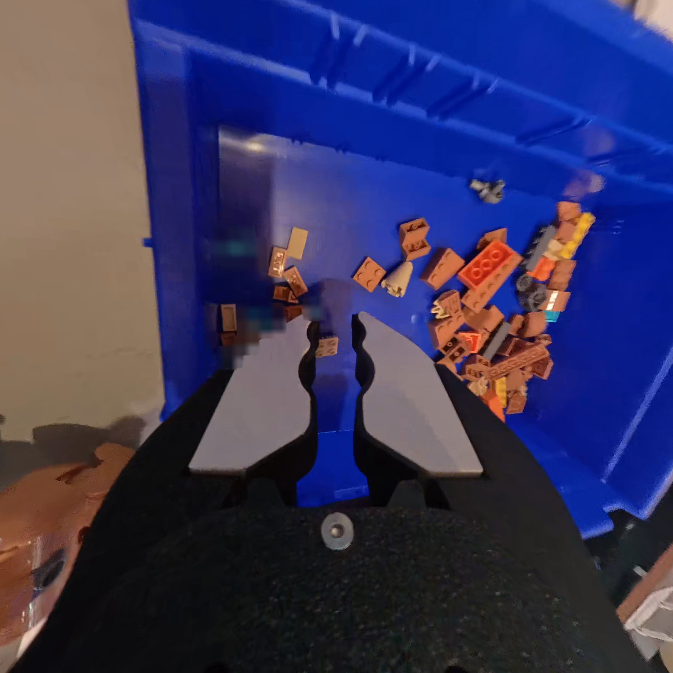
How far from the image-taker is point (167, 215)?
0.098 meters

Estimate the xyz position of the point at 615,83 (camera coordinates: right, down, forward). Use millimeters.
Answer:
(85, -77, 86)

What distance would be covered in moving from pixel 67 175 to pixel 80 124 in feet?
0.072

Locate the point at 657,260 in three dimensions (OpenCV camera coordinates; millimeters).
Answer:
(206, -49, 181)

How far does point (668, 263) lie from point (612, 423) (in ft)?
0.367

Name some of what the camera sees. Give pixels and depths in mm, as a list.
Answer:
- blue bin (364,109): 109 mm

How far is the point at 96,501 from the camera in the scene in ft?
0.453

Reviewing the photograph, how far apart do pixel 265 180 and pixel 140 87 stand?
0.064m

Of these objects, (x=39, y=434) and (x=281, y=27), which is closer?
(x=281, y=27)

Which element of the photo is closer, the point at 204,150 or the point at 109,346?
the point at 204,150

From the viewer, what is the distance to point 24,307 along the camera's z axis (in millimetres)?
136

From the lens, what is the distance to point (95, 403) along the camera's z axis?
161 mm

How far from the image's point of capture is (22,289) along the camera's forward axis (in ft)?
0.436

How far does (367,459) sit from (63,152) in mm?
174

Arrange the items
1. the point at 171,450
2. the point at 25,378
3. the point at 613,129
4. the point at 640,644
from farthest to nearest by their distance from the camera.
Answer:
the point at 640,644
the point at 25,378
the point at 613,129
the point at 171,450

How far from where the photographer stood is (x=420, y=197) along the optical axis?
0.171 m

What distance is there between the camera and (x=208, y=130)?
122mm

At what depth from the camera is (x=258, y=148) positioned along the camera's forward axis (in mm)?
139
